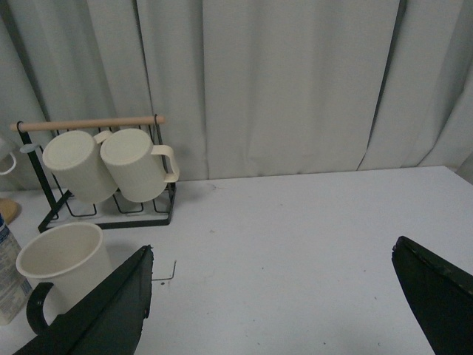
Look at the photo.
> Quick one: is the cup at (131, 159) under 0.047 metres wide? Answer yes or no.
No.
